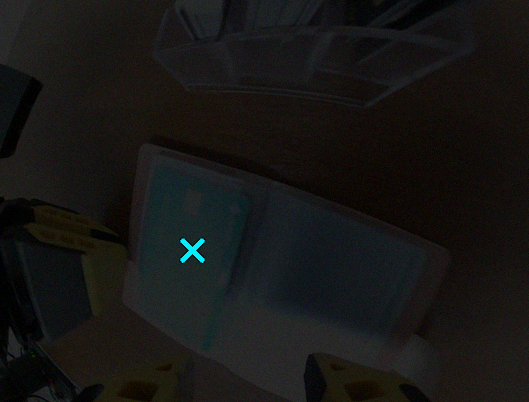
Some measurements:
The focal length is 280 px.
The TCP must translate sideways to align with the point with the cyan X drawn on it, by four centimetres left.
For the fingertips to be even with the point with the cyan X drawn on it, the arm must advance six centimetres.
